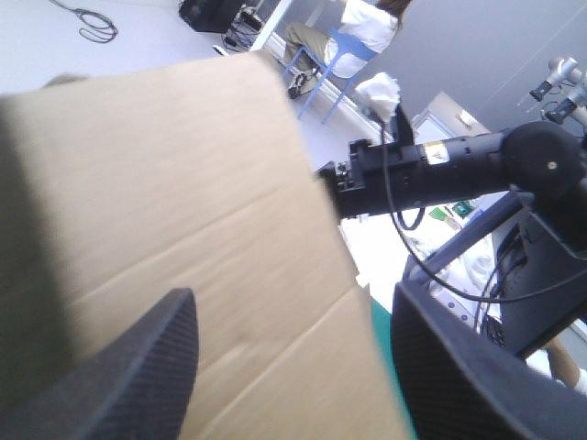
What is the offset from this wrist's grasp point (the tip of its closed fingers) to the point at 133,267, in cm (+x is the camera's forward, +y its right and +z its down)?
(0.7, -4.5, -1.2)

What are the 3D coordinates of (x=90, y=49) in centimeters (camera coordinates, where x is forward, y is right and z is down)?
(228.3, -99.4, -74.2)

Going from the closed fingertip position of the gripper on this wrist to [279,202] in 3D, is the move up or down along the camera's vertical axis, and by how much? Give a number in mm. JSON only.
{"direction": "up", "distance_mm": 30}

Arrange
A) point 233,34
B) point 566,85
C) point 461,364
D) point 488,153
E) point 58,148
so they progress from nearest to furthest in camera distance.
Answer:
1. point 461,364
2. point 58,148
3. point 488,153
4. point 566,85
5. point 233,34

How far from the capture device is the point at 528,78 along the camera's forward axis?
2663 mm

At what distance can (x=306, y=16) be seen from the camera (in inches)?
140.32

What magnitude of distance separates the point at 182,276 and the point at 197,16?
340.6cm

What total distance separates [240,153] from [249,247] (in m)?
0.033

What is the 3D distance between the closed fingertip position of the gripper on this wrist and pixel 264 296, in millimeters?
32

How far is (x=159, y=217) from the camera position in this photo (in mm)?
134

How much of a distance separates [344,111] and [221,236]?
387.4 centimetres

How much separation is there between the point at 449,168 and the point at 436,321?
12.17 inches

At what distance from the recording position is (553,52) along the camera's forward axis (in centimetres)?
257.4

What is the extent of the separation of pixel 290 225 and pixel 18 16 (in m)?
2.488

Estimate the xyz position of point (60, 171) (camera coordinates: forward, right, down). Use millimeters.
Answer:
(121, -61, -7)

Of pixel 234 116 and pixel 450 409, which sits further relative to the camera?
pixel 234 116

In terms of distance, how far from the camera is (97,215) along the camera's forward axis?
12.5 centimetres

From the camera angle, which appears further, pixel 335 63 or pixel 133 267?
pixel 335 63

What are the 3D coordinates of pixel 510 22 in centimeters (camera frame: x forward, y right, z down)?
(264.9, 127.3, -101.4)

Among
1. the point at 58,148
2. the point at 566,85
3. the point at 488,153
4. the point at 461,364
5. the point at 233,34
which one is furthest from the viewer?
the point at 233,34

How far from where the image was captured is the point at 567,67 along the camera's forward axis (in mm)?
2376

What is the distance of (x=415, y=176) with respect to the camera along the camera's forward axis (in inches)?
15.13

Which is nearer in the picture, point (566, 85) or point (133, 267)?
point (133, 267)

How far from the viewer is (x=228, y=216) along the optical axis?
0.149m

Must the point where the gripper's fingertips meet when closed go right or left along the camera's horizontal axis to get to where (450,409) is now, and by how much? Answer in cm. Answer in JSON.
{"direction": "right", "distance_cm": 2.7}

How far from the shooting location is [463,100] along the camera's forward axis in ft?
9.510
